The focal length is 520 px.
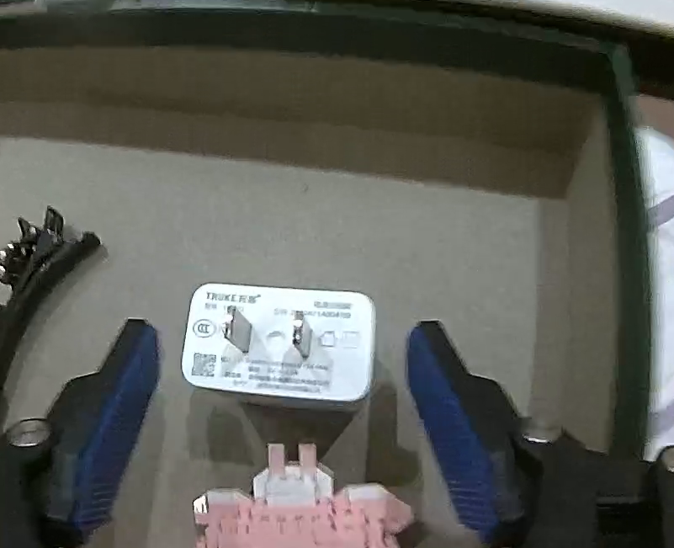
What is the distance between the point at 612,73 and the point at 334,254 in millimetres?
102

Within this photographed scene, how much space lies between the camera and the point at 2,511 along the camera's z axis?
56 mm

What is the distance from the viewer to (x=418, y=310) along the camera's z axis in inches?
6.29

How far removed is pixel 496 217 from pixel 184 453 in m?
0.125

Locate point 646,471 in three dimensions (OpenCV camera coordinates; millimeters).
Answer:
(55, 36, 75)

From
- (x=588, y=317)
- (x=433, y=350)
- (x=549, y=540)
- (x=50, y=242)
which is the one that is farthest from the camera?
(x=50, y=242)

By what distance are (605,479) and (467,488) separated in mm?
24

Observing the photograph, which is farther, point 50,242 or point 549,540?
point 50,242

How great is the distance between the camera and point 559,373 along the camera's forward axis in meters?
0.146

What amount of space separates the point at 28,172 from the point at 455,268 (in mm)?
169

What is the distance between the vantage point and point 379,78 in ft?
0.492

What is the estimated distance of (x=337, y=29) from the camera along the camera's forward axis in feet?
0.448

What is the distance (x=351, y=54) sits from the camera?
0.143 meters

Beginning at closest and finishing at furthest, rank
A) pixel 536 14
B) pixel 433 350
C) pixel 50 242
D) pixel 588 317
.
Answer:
pixel 433 350 → pixel 588 317 → pixel 50 242 → pixel 536 14

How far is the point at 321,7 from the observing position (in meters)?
0.133

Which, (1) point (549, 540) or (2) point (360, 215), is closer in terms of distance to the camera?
(1) point (549, 540)

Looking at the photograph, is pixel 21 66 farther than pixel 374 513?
Yes

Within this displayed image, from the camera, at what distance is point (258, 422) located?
151 mm

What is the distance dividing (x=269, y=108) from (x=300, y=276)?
0.193 feet

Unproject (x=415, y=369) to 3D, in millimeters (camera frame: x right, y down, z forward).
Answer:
(18, 21, 114)

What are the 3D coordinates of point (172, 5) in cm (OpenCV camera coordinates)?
(-4.9, -8.1, 13.6)

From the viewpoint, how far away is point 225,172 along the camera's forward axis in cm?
17.7
